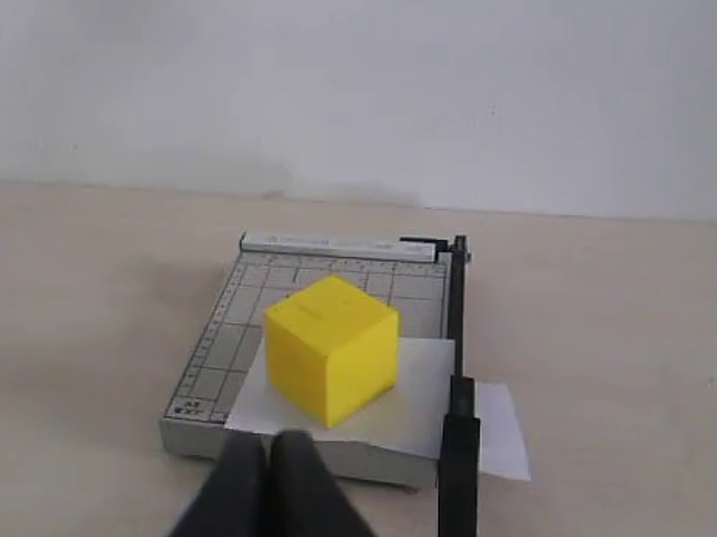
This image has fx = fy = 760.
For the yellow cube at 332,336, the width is 0.09 m.
